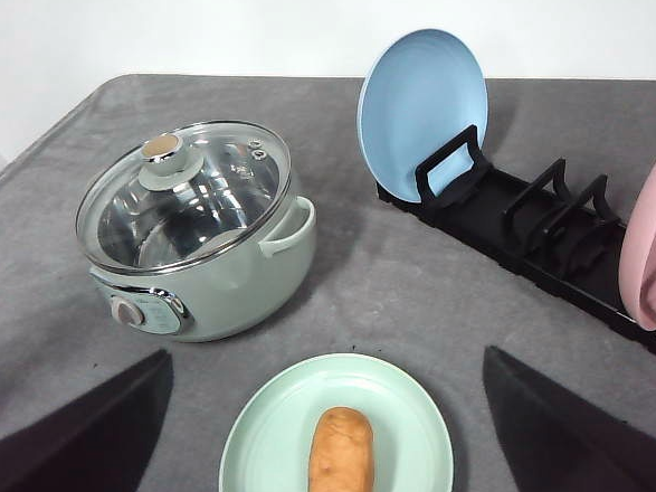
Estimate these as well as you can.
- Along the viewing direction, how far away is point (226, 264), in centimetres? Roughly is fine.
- ~48 cm
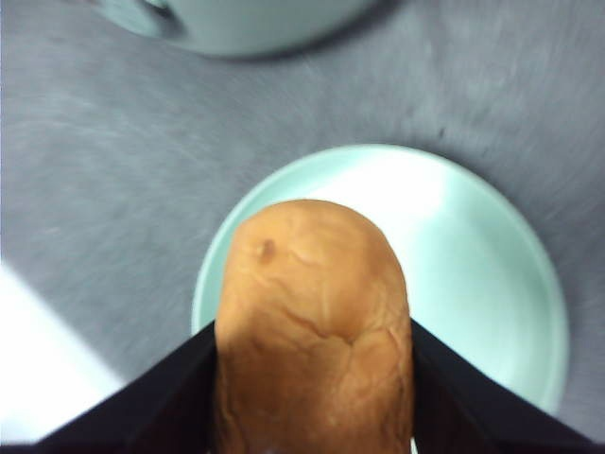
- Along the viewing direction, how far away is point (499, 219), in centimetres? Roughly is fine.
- ~23 cm
